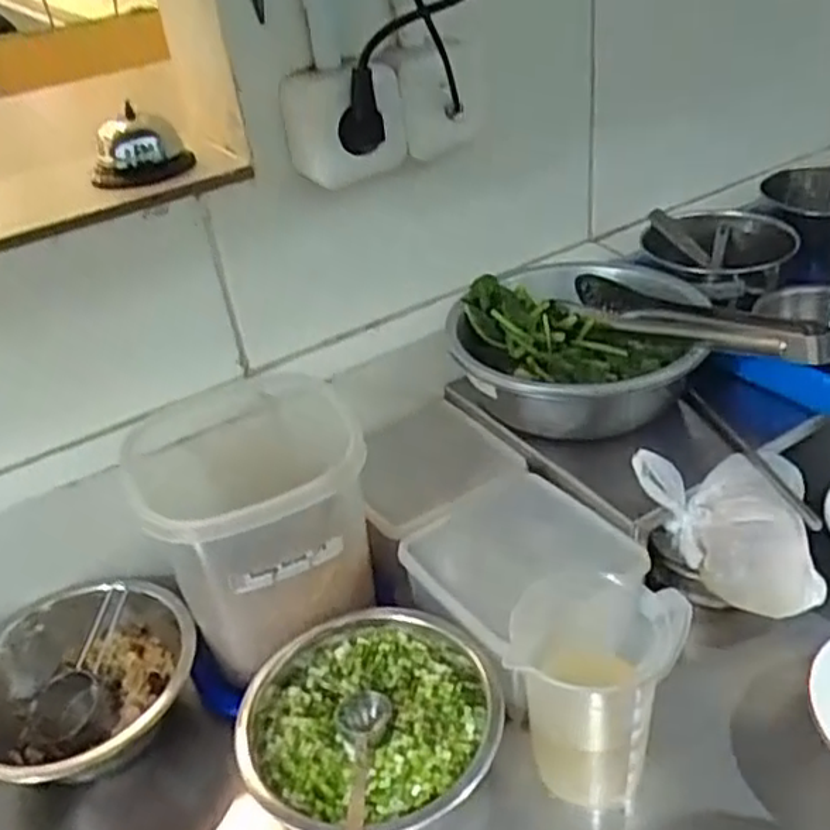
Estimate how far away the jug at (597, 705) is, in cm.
53.7
